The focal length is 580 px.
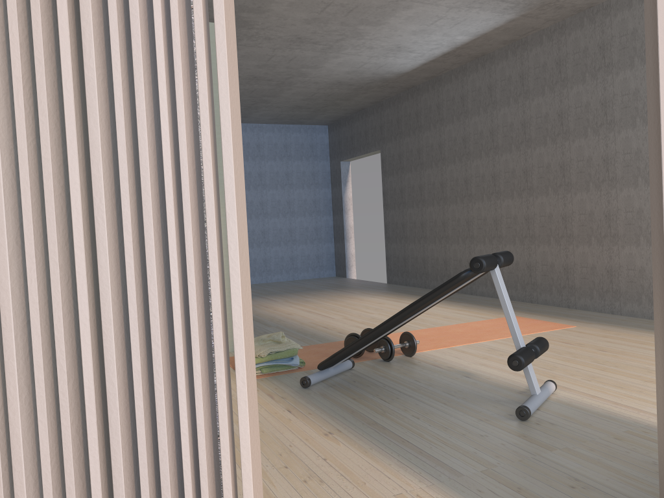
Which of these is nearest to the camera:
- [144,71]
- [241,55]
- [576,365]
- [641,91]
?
[144,71]

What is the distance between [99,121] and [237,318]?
1.08 ft

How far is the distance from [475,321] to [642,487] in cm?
329

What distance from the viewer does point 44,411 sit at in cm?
74

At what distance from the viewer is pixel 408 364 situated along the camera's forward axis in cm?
375

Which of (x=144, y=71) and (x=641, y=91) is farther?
(x=641, y=91)

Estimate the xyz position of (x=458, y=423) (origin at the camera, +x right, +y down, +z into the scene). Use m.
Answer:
(0.58, 0.79, 2.62)

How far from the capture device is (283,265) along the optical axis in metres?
10.2

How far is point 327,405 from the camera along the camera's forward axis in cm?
298

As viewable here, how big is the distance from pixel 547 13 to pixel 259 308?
4.29 m

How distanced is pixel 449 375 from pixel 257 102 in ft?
19.4

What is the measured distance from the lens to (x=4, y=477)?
73 cm

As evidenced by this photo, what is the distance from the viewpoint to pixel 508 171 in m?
6.27

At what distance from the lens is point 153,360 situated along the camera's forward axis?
0.80m

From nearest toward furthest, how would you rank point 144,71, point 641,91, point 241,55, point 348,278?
point 144,71 → point 641,91 → point 241,55 → point 348,278

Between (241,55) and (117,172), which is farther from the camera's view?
(241,55)

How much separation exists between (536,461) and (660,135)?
141cm

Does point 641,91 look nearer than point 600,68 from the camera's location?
Yes

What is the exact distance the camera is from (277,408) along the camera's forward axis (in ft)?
9.76

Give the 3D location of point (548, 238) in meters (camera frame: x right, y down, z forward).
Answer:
(2.19, -0.11, 5.81)

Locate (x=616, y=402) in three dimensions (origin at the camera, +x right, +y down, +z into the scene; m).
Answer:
(1.38, 0.74, 2.79)

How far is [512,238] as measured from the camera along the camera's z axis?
629 centimetres

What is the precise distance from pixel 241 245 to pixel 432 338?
12.7 ft
